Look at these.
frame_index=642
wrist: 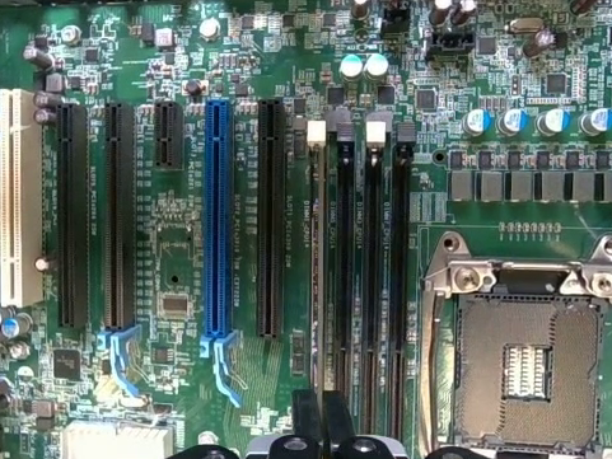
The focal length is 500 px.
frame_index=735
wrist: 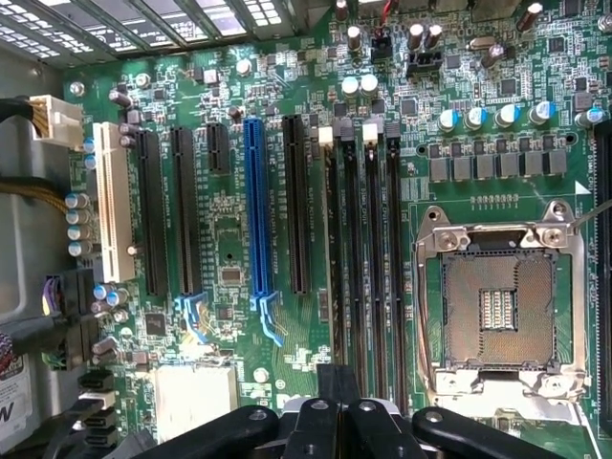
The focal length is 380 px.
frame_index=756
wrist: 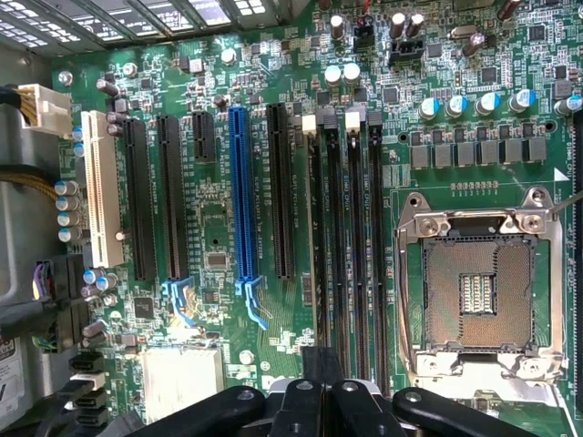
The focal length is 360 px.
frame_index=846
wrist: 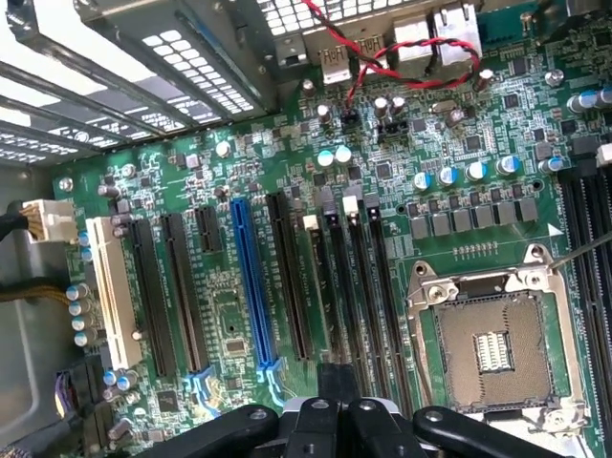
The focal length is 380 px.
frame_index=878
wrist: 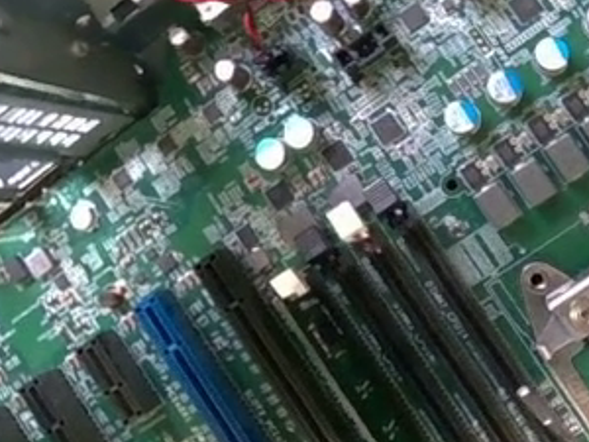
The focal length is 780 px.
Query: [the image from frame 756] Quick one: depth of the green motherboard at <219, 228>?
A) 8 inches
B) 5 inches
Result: A) 8 inches
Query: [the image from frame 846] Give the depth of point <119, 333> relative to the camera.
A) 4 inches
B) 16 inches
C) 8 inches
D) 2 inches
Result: C) 8 inches
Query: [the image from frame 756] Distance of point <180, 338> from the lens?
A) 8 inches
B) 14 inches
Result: A) 8 inches
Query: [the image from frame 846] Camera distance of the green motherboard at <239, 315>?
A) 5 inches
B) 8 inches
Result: B) 8 inches
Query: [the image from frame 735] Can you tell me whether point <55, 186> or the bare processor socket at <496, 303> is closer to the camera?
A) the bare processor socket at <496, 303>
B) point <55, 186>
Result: A) the bare processor socket at <496, 303>
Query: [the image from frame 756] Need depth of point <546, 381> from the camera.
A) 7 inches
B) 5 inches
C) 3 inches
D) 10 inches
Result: A) 7 inches
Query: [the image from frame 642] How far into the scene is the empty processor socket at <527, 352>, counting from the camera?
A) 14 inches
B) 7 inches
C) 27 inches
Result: B) 7 inches
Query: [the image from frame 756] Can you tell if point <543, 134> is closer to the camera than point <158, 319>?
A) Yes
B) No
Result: A) Yes
